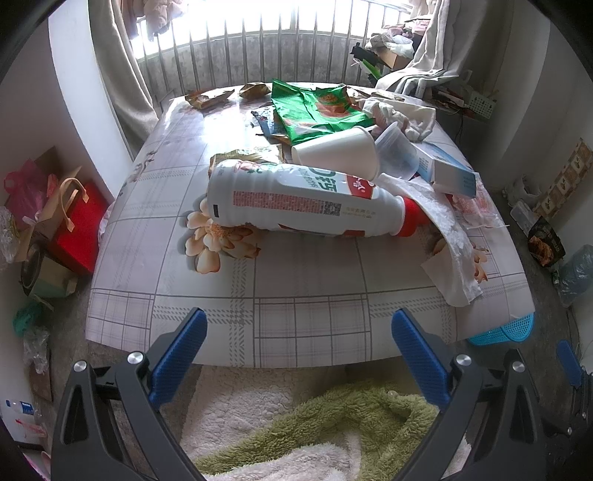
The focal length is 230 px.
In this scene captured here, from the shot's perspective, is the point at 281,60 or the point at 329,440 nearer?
the point at 329,440

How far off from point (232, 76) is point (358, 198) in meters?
2.051

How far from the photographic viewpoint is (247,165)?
18.4 centimetres

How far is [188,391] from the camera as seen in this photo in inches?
6.52

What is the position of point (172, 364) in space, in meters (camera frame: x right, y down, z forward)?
(-0.048, 0.045, 0.071)

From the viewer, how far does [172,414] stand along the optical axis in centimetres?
14.9

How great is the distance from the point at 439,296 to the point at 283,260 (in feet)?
0.521

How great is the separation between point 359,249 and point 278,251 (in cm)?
7.9

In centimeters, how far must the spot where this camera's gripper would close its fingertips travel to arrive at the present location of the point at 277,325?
5.8

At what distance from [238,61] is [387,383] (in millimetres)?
2167

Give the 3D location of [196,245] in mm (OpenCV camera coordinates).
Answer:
(-100, -4, 215)

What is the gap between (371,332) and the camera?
0.586ft

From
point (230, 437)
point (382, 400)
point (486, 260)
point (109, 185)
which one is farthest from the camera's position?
point (109, 185)

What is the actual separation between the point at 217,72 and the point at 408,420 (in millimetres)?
2243

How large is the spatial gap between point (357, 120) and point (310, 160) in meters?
0.192

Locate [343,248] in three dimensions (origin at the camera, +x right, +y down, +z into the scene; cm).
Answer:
(4.5, -0.1, 21.8)

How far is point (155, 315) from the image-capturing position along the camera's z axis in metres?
0.174

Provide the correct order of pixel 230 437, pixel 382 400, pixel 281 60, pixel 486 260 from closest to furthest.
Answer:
pixel 230 437 → pixel 382 400 → pixel 486 260 → pixel 281 60

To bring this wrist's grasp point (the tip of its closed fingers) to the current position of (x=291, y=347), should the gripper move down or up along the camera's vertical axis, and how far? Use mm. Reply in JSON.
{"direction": "down", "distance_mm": 44}

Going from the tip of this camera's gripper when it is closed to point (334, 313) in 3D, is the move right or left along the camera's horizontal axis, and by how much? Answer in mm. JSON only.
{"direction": "right", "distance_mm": 32}

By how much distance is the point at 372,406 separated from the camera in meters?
0.164

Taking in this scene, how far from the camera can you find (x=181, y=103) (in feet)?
1.448

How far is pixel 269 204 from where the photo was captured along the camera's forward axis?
181 mm

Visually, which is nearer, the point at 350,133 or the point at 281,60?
the point at 350,133

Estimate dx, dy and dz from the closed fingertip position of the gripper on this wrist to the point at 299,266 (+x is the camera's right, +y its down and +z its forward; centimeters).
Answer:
(0.3, -1.9, 7.6)

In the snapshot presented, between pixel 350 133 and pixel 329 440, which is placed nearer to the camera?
pixel 329 440

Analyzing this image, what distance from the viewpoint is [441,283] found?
0.638ft
